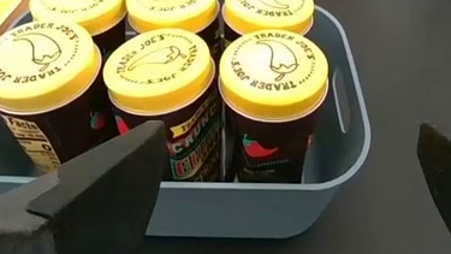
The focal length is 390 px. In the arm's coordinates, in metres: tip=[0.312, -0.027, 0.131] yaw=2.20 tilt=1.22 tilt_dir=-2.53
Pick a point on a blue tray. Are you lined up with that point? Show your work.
Blue tray: pixel (265, 211)
Spot straight below the gripper: below the picture
Error right in the picture ≈ -0.003 m
Error up in the picture ≈ 0.030 m
Picture right, in the arm's axes = (cos(yaw), sin(yaw)) = (cos(2.20), sin(2.20)) = (-0.589, 0.808)
Picture up, in the arm's axes = (-sin(yaw), cos(yaw)) = (-0.808, -0.589)
Move = error right × picture right + error up × picture up = -0.003 × (-0.589, 0.808) + 0.030 × (-0.808, -0.589) = (-0.022, -0.020) m
Target = tip + move = (0.312, -0.027) + (-0.022, -0.020) = (0.290, -0.047) m
Length of the move = √((-0.022)² + (-0.020)²) = 0.030 m
Lined up (within 0.02 m)? 0.030 ≥ 0.02, so no
